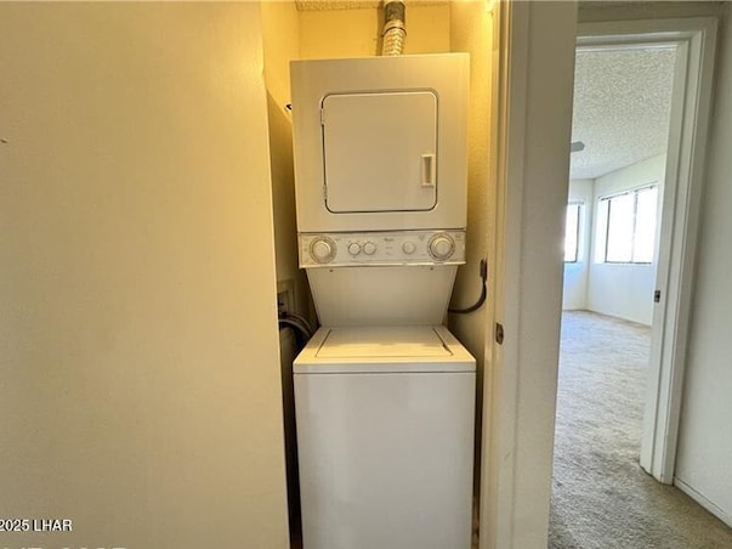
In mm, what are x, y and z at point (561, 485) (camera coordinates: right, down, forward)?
(1176, 1266, 1598)

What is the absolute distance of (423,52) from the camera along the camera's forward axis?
1567 mm

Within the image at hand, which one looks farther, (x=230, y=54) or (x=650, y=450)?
(x=650, y=450)

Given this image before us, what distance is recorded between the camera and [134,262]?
2.36ft

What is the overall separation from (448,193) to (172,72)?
3.25ft

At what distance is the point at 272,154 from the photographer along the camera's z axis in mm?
1161

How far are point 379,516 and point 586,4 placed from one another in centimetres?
269

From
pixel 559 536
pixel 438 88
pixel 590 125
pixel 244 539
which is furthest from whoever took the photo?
pixel 590 125

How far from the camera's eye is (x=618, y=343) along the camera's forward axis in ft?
13.5

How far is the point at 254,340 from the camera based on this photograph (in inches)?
34.9

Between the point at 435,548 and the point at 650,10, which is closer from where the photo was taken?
the point at 435,548

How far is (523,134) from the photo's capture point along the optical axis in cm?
79

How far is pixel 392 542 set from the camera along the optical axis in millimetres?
1059

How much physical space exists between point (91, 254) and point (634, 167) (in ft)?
24.9

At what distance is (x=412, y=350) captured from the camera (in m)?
1.11

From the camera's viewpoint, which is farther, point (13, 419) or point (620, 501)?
point (620, 501)

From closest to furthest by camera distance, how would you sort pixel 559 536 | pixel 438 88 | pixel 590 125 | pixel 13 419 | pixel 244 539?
1. pixel 13 419
2. pixel 244 539
3. pixel 438 88
4. pixel 559 536
5. pixel 590 125

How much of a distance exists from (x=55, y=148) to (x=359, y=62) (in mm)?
1022

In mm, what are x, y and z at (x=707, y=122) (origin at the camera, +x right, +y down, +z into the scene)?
(1770, -791, 1368)

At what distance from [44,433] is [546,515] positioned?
149 cm

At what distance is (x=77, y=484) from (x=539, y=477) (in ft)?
4.46

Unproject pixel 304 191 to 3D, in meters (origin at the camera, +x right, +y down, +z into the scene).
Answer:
(-0.27, -0.36, 1.16)

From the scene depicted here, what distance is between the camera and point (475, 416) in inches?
41.7
